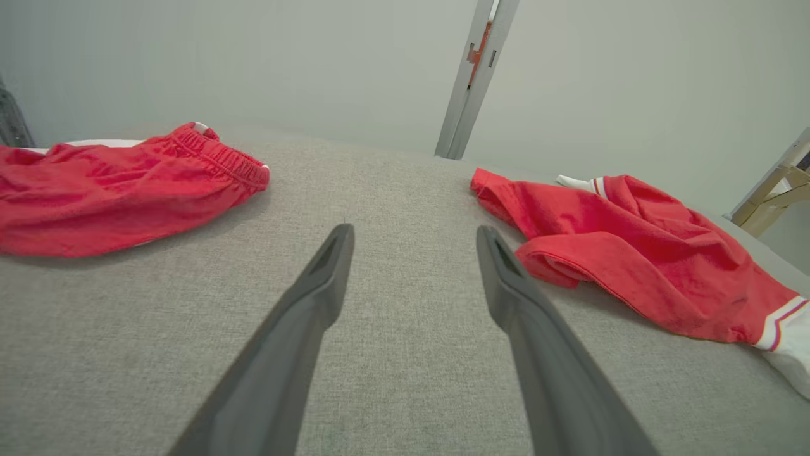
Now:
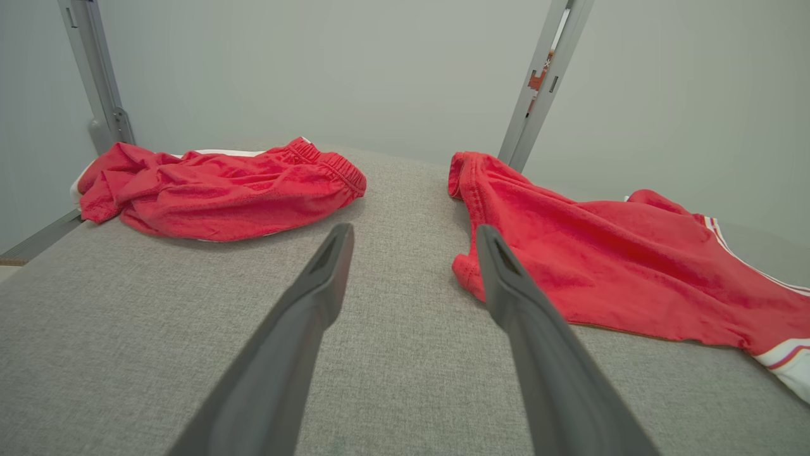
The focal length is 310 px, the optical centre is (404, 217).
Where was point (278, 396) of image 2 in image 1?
on the gripper
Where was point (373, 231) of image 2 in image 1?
[275, 230]
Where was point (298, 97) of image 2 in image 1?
[216, 71]
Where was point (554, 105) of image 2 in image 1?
[494, 80]
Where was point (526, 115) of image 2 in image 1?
[468, 87]
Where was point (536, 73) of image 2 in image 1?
[475, 47]
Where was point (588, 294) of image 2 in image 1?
hidden
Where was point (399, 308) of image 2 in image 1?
hidden
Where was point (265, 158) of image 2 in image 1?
[140, 150]
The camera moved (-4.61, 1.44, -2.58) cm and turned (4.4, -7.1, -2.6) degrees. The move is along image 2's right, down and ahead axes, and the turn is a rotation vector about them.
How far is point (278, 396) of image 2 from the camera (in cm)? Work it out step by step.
Same point in image 1: it moves with the camera, so can't triangulate
Depth ≈ 5.8 cm
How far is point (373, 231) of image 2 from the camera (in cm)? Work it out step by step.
Same point in image 1: (275, 230)
Lens distortion: small
Corrected for the turn = (275, 230) rotated by (-4.4, 7.1, 2.6) degrees = (317, 248)
Shift in x = 317 - 373 = -56 px
Pixels from centre = 317 - 404 = -87 px
Depth = (focal length * move right - pixels from centre * move ahead) / shift = (310 * (-4.61) - (-87) * (-2.58)) / (-56) = (-1429.1 - 224.46) / (-56) = -1653.56 / (-56) = 29.5 cm
